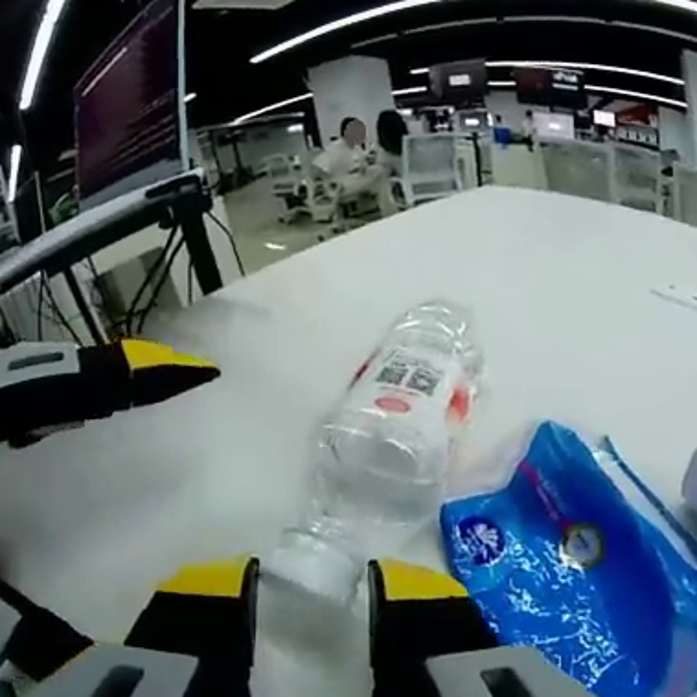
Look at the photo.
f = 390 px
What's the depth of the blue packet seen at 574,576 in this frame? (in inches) 4.3 in, roughly.
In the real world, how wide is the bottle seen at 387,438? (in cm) Best guess: 5.2 cm.
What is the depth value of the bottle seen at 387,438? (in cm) Maybe 13.6 cm.
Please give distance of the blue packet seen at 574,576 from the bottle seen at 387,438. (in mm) That's roughly 94 mm.
